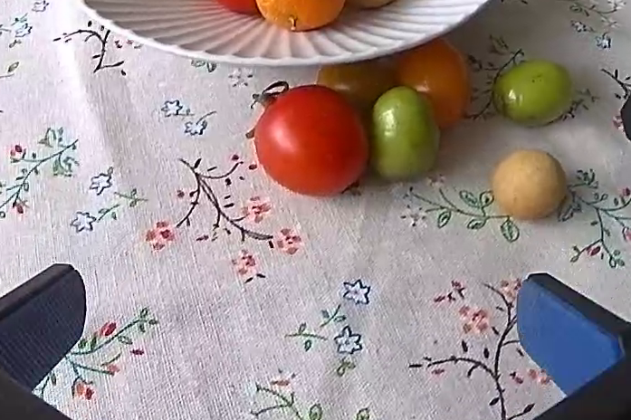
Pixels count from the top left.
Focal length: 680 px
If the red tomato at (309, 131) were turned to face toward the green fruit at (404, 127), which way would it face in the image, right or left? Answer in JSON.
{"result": "right"}
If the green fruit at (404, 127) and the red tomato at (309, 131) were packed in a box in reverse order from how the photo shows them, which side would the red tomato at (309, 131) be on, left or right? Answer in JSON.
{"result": "right"}
